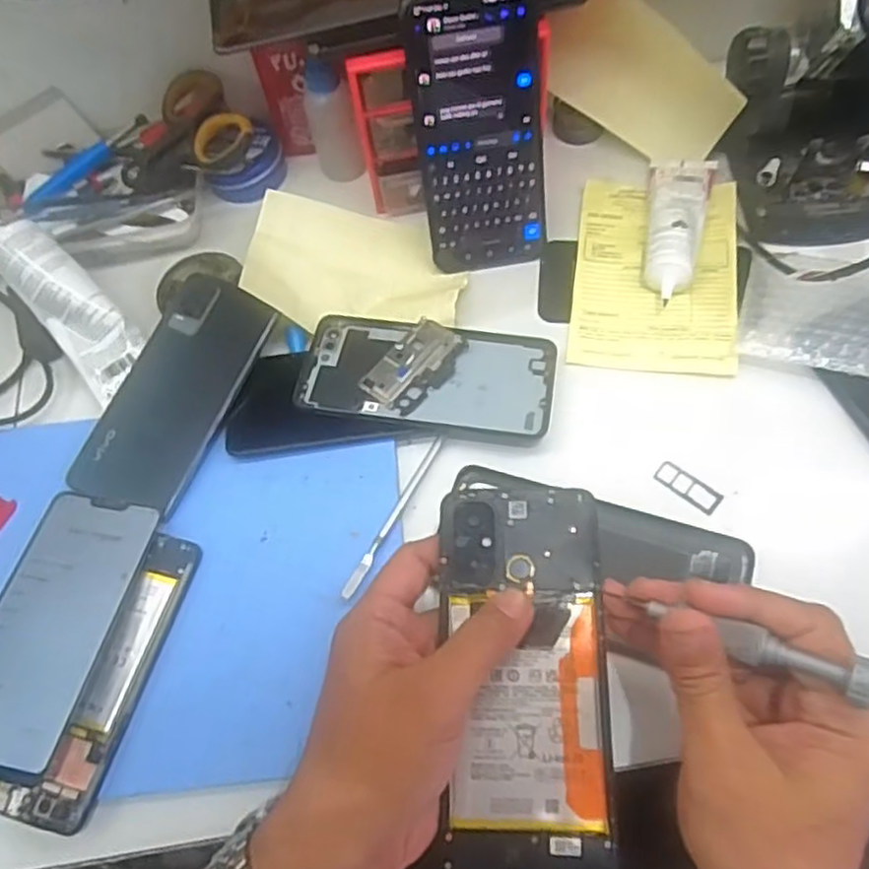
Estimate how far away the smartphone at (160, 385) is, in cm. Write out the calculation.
Opposite edges: (241, 289), (110, 507)
Actual span parallel to the image plane ≈ 15.9 cm
Span in pixels = √((241 - 110)² + (507 - 289)²) = 254 px
Focal length ≈ 700 px
Distance from the camera = focal length × actual span / span in pixels = 700 × 15.9 / 254 = 43.8 cm
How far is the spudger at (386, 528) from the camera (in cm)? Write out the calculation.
Opposite edges: (443, 436), (343, 600)
Actual span parallel to the image plane ≈ 10.9 cm
Span in pixels = √((443 - 343)² + (600 - 436)²) = 192 px
Distance from the camera = focal length × actual span / span in pixels = 700 × 10.9 / 192 = 39.7 cm
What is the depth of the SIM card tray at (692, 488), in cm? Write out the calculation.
Opposite edges: (658, 467), (717, 507)
Actual span parallel to the image plane ≈ 4.1 cm
Span in pixels = √((717 - 658)² + (507 - 467)²) = 71 px
Distance from the camera = focal length × actual span / span in pixels = 700 × 4.1 / 71 = 40.4 cm
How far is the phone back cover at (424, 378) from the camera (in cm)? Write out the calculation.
Opposite edges: (306, 357), (554, 392)
Actual span parallel to the image plane ≈ 15.7 cm
Span in pixels = √((554 - 306)² + (392 - 357)²) = 250 px
Distance from the camera = focal length × actual span / span in pixels = 700 × 15.7 / 250 = 44.0 cm
